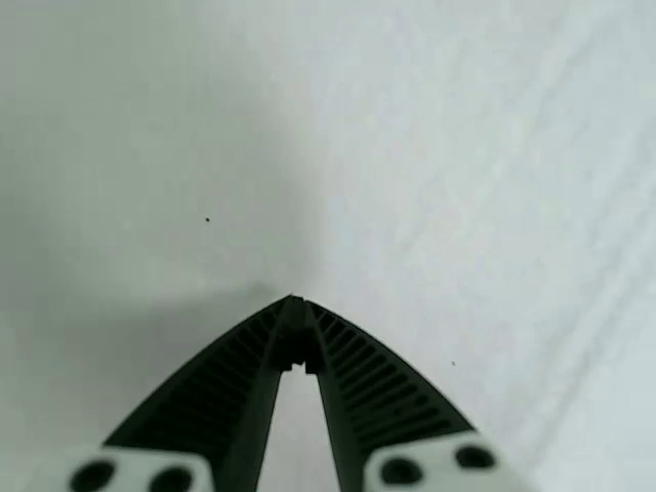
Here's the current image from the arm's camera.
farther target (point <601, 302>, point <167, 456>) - Point <601, 302>.
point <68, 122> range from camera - 12.6 centimeters.
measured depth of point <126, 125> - 12.5 centimeters.
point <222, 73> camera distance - 11.8 centimeters.
